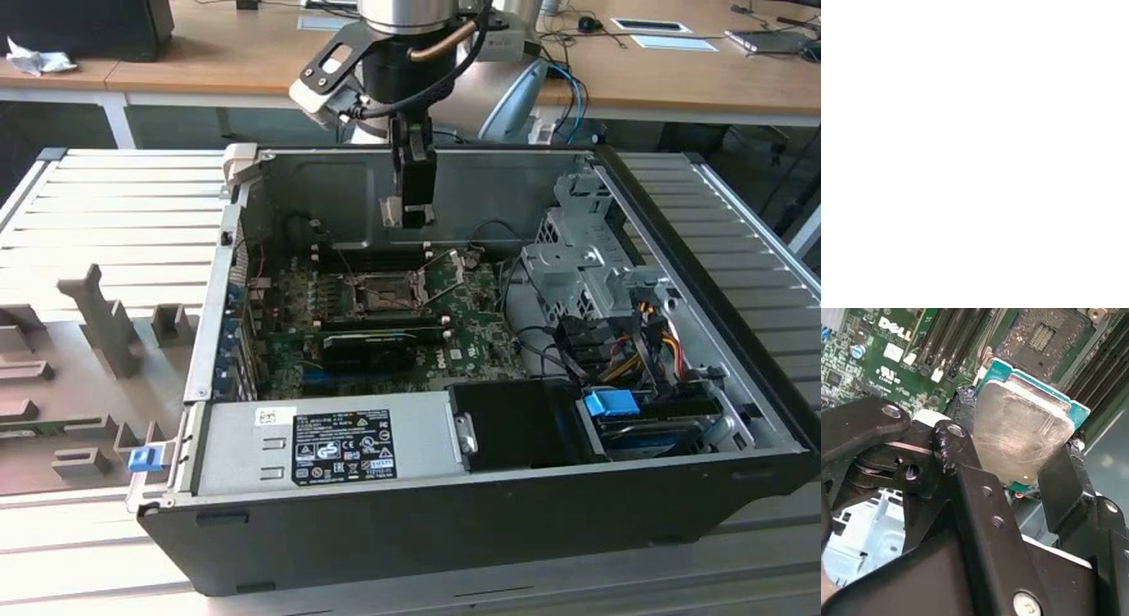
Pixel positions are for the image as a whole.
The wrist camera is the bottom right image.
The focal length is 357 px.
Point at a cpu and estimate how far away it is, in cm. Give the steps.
Location: (1020, 432)
Edge pixels: (975, 404), (1053, 450)
Size in the image = sqrt((1053 - 975)^2 + (450 - 404)^2) = 91 px
Actual size: about 3.9 cm
Distance = focal length * actual size / size in the image = 357 * 3.9 / 91 = 15.3 cm
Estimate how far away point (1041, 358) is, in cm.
27.9
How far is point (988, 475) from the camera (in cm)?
9.3
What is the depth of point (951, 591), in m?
0.066
